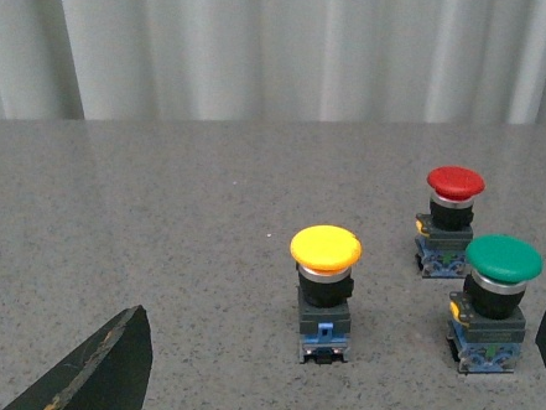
Input: Turn this picture upside down. Is the green-capped button at (503, 260) then on the right or left of the yellow button at (326, 249)?
A) right B) left
Output: B
Input: Suppose a calibration error shifted a marker from the red-capped button at (456, 181) to the yellow button at (326, 249). In which direction is the shift, left or right?
A) left B) right
Output: A
Input: To keep the red-capped button at (456, 181) in view, which half of the photo should you cover, the left or right?
A) right B) left
Output: B
Input: Sideways bump of the green-capped button at (503, 260) with the gripper: trailing edge is right or left, camera view?
A) right B) left
Output: B
